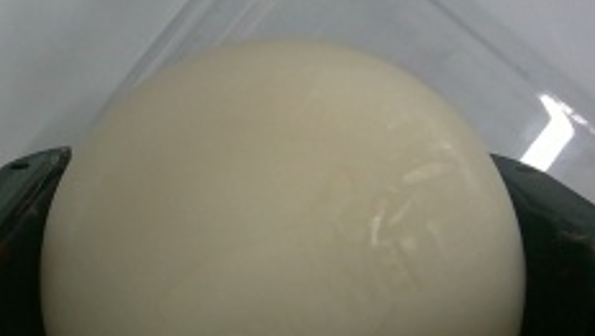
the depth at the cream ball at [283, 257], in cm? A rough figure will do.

7 cm

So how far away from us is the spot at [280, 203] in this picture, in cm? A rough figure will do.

7 cm

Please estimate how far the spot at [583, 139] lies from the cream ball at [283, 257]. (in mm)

133 mm

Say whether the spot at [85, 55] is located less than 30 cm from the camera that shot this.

yes

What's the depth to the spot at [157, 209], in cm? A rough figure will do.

7 cm

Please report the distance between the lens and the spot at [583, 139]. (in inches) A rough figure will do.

7 in

